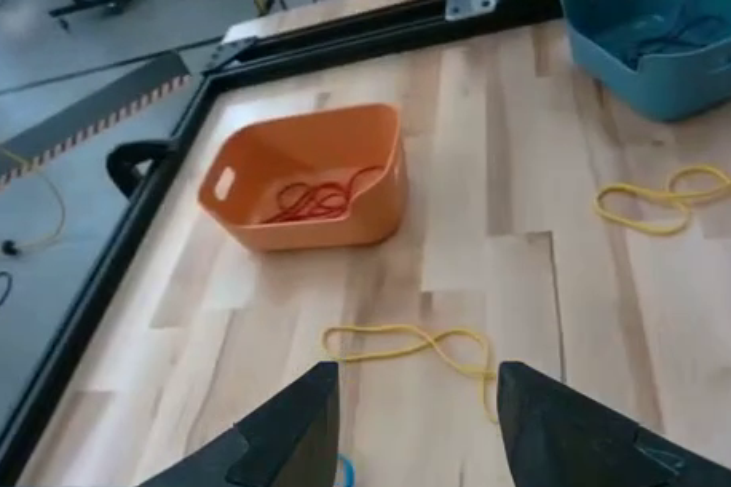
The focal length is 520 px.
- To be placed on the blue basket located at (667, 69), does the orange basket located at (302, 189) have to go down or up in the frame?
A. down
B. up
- B
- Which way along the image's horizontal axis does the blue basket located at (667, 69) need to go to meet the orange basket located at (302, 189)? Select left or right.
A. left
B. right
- A
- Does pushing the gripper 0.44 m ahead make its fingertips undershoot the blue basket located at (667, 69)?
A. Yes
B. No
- B
